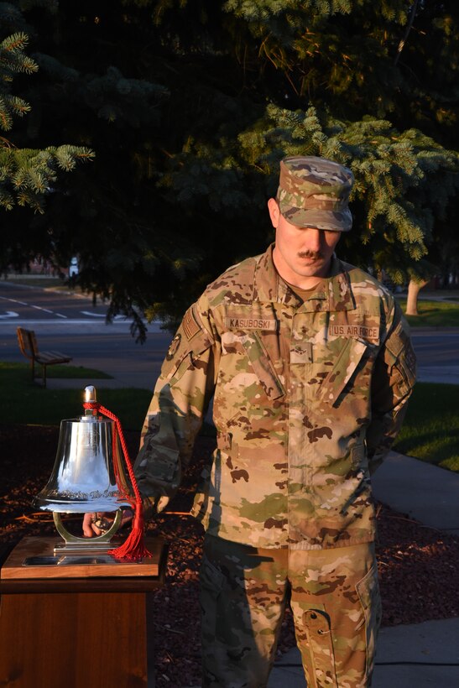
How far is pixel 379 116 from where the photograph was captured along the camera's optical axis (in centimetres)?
606

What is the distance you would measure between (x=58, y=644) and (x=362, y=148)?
12.2 ft

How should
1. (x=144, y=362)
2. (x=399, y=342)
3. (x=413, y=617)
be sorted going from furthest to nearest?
(x=144, y=362) → (x=413, y=617) → (x=399, y=342)

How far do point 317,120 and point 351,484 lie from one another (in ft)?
10.3

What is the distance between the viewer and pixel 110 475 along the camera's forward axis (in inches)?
96.9

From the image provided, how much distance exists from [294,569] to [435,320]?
26.1 metres

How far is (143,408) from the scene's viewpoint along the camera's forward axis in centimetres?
1103

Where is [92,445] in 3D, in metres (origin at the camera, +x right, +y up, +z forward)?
(-0.33, -0.25, 2.45)

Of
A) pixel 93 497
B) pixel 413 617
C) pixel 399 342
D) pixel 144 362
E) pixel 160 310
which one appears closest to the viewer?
pixel 93 497

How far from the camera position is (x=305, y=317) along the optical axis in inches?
108

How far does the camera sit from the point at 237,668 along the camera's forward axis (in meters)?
2.69

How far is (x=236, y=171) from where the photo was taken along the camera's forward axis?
18.4 ft

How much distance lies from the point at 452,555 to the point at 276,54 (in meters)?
3.09

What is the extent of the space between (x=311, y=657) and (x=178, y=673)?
4.82 ft

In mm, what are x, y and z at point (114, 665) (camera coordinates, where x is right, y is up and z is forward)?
(-257, -718, 2268)

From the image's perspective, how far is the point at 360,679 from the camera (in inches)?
106

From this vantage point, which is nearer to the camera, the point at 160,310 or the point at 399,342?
the point at 399,342

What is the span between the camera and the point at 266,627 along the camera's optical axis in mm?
2688

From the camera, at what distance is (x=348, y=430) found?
8.84ft

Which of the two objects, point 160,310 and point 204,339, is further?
point 160,310

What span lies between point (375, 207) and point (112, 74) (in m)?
1.55

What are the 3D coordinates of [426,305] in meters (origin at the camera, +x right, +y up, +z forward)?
(6.68, 1.29, 34.41)

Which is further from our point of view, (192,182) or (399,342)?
(192,182)
